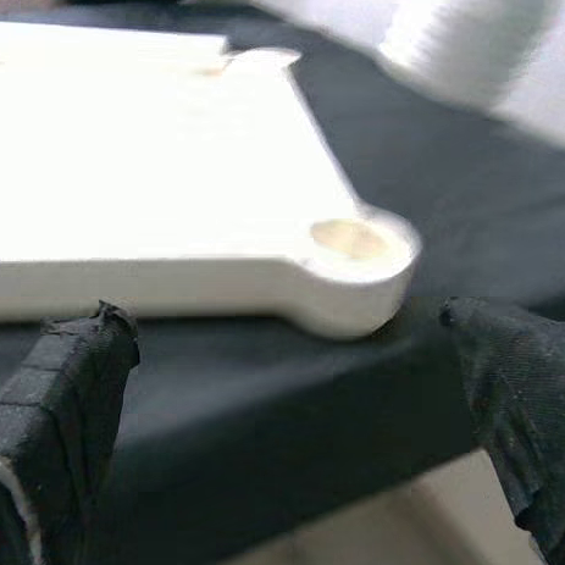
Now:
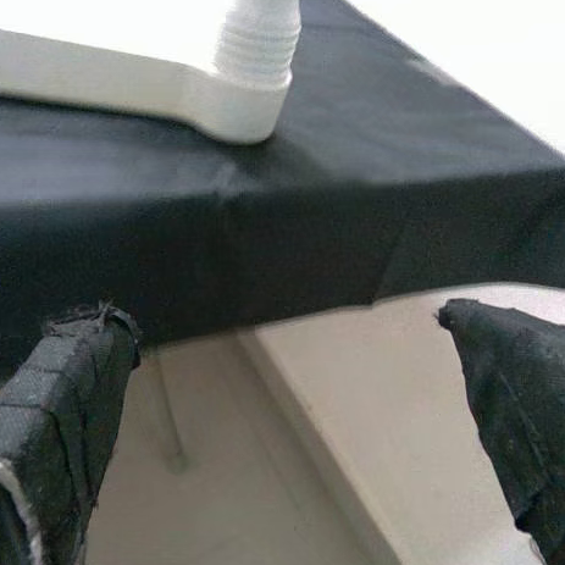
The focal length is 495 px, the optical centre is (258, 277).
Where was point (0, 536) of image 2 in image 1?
on the gripper
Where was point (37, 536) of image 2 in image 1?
on the gripper
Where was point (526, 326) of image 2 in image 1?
on the gripper
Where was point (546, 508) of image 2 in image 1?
on the gripper
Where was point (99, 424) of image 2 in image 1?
on the gripper
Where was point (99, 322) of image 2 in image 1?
on the gripper
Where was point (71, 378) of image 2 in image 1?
on the gripper
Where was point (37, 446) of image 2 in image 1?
on the gripper
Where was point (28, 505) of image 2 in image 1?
on the gripper
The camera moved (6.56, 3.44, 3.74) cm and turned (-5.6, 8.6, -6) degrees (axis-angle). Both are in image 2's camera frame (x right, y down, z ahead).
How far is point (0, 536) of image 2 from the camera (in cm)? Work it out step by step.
Same point in image 1: it moves with the camera, so can't triangulate
Depth ≈ 6.2 cm
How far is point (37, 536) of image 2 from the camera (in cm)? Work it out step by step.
Same point in image 1: it moves with the camera, so can't triangulate
Depth ≈ 6.6 cm
